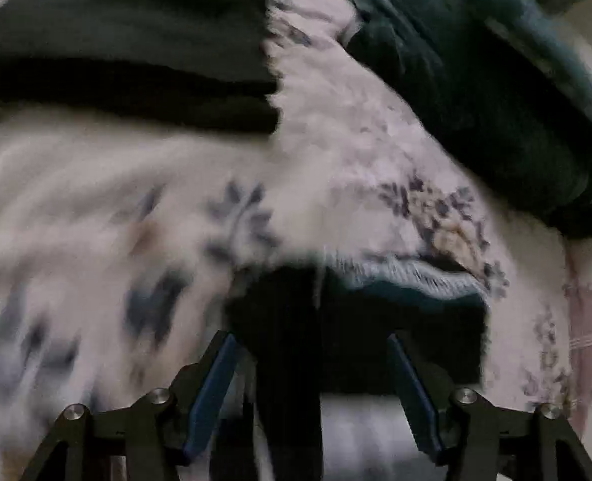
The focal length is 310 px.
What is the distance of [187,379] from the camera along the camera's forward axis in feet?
0.276

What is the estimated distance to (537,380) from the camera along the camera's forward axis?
0.314 m

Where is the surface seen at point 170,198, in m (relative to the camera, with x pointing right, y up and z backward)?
(-0.083, 0.028, -0.189)

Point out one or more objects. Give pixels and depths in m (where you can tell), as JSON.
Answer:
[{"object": "striped garment", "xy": [357, 340]}, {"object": "floral bed blanket", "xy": [56, 214], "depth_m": 0.150}]

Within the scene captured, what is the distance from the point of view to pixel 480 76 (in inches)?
12.02

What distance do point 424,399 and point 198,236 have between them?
0.160 m

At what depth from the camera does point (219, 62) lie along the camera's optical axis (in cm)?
21.0

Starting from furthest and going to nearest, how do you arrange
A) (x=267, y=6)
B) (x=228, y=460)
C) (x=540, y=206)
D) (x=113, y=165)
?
(x=540, y=206), (x=267, y=6), (x=113, y=165), (x=228, y=460)

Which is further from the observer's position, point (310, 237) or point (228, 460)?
point (310, 237)

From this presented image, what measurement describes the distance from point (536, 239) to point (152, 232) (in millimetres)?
596

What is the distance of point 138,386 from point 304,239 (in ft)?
0.492

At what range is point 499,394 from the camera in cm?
26.3

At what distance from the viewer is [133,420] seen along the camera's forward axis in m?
0.063

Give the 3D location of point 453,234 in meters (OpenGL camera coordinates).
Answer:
(0.172, 0.008, -0.303)

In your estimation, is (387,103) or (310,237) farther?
(387,103)

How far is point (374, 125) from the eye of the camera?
0.307 meters

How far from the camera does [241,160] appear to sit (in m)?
0.223

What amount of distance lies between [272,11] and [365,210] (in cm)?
26.8
